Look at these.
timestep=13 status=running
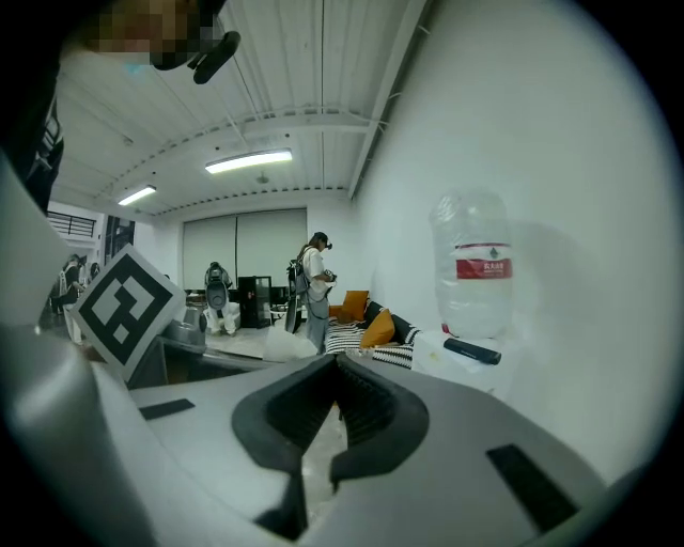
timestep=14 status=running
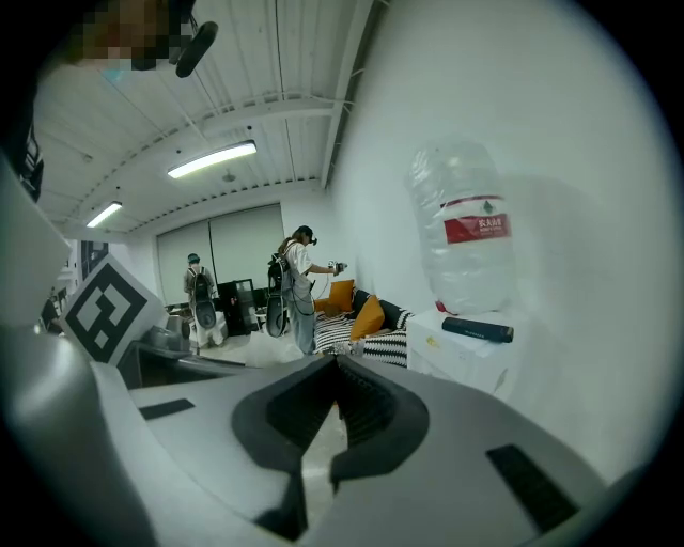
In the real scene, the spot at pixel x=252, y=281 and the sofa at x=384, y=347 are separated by 10.0 ft, point to point.
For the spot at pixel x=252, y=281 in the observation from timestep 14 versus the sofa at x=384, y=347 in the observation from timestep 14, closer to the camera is the sofa at x=384, y=347 in the observation from timestep 14.
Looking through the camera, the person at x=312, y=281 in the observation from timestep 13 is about 5.7 ft away.
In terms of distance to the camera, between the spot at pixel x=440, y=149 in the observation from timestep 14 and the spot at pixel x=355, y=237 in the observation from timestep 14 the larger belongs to the spot at pixel x=355, y=237 in the observation from timestep 14.
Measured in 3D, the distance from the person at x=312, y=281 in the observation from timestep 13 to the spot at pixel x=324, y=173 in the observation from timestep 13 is 6.9 ft.
